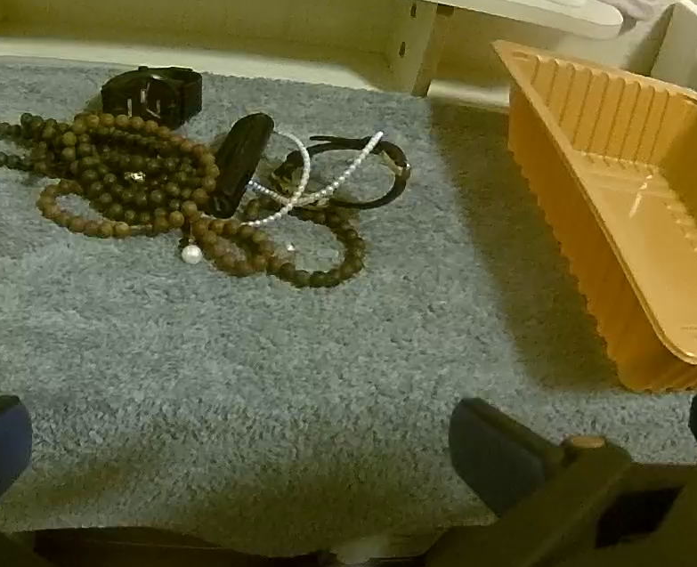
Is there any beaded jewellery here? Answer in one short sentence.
Yes, there are beaded strands lying on the cloth.
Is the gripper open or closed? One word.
Open
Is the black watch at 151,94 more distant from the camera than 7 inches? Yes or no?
yes
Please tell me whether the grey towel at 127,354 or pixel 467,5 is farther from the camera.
pixel 467,5
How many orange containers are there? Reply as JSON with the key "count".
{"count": 1}
